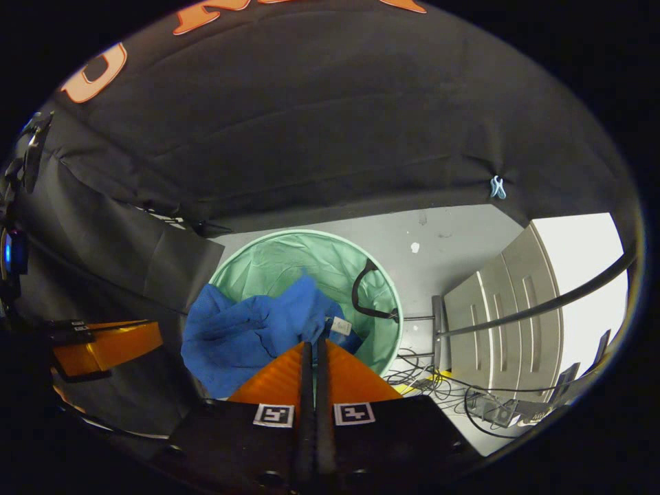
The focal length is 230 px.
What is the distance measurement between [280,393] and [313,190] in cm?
85.5

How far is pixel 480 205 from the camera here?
3.082ft

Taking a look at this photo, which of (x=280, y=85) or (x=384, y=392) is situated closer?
(x=384, y=392)

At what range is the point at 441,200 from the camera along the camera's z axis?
0.95 metres

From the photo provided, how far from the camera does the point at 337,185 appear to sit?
85.4cm

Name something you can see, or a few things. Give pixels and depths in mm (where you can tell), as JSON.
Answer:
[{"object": "small white tag", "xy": [339, 324]}, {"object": "dark rail", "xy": [557, 301]}, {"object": "grey floor", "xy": [459, 240], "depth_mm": 887}, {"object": "pale cabinet", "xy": [517, 286]}, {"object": "hamper", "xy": [287, 260], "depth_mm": 551}]

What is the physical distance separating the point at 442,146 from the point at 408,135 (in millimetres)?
155

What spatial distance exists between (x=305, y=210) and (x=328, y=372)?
3.053 feet

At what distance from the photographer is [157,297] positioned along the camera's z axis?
0.76 m

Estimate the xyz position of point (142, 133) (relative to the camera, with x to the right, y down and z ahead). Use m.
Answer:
(-0.560, -0.411, 0.404)

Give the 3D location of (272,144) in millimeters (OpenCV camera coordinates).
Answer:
(-174, -372, 619)

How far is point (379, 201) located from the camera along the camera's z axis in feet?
3.18

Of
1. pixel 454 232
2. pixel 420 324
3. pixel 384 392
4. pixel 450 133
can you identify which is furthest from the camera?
pixel 454 232

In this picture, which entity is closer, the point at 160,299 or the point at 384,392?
the point at 384,392

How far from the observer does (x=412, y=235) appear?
957 mm

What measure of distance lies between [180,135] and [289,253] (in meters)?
0.54

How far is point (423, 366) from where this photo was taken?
67.0 cm

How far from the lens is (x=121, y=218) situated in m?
0.59
